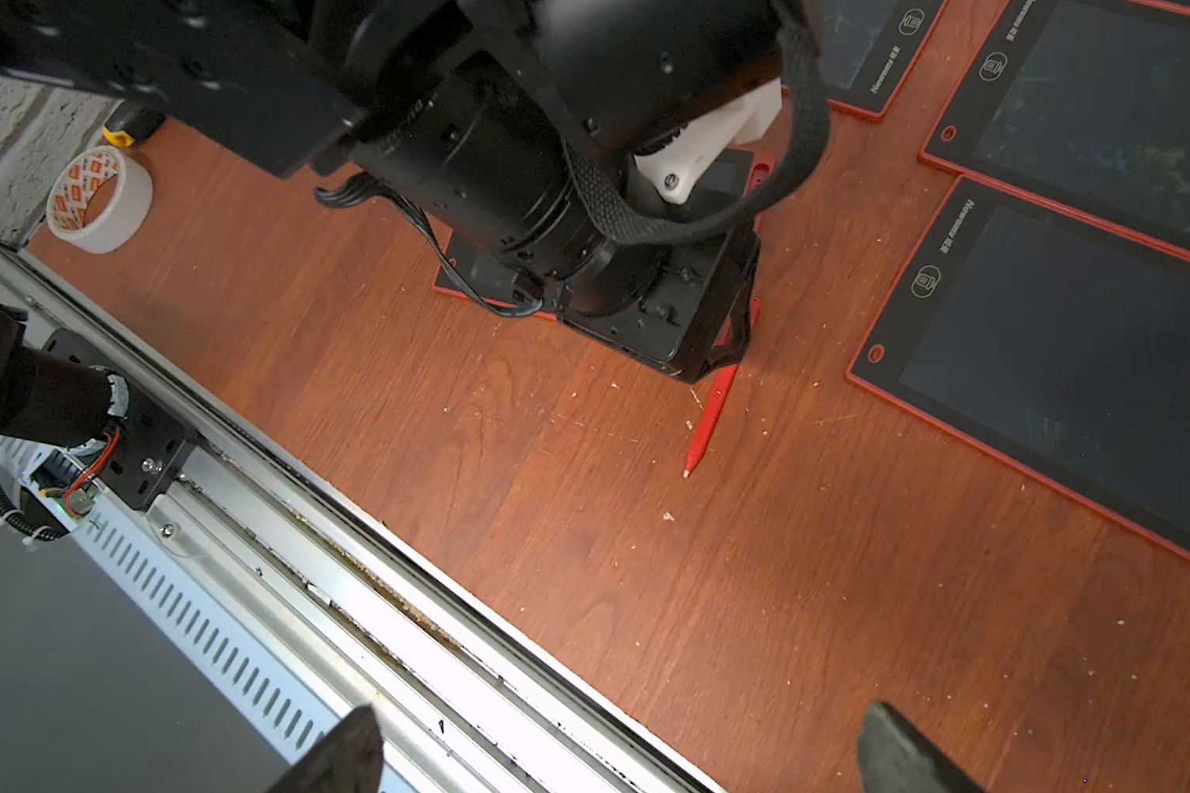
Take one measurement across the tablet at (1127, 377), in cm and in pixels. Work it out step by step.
True size ≈ 14.0 cm
Edge pixels: (1066, 493), (1188, 262)
Apparent size = √((1188 − 1066)² + (493 − 262)²) = 261 px
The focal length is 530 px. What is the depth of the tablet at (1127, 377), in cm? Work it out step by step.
Distance = focal length × true size / apparent size = 530 × 14.0 / 261 = 28.4 cm
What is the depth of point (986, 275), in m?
0.31
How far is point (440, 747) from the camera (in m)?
0.31
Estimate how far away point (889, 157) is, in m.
0.34
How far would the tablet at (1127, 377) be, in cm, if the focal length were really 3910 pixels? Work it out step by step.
Distance = focal length × true size / apparent size = 3910 × 14.0 / 261 = 209.7 cm
